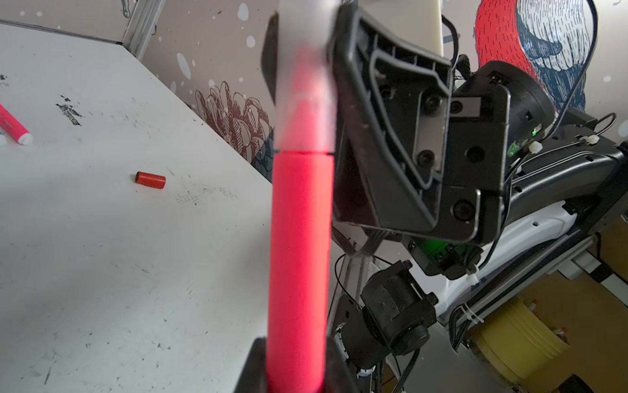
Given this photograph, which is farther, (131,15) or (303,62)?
(131,15)

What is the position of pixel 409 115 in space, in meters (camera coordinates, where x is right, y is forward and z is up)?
(0.036, 0.117, 0.029)

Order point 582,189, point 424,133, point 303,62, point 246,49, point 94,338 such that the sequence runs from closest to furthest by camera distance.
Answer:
point 303,62 < point 424,133 < point 94,338 < point 582,189 < point 246,49

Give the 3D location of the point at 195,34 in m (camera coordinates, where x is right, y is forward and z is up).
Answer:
(-0.290, 0.693, 0.370)

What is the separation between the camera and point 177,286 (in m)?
0.347

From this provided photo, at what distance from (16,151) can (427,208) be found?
43.9 centimetres

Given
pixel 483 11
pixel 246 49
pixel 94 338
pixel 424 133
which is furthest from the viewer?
pixel 246 49

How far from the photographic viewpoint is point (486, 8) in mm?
541

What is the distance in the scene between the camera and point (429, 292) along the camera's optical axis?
38.1 centimetres

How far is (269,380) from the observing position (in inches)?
2.84

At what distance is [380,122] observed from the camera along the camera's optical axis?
3.45 inches

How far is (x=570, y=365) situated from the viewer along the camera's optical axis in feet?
2.144

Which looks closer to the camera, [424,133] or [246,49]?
[424,133]

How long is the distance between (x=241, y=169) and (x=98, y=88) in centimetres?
29.3

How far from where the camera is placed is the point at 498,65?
19.9 centimetres

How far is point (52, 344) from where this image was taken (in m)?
0.235

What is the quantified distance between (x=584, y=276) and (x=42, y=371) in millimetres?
854

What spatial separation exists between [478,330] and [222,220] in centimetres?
61.1

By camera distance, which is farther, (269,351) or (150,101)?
(150,101)

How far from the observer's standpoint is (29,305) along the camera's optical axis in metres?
0.241

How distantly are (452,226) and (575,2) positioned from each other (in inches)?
24.75

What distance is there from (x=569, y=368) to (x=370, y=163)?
0.808 metres

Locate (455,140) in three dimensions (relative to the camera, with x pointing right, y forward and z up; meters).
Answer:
(0.058, 0.129, 0.022)
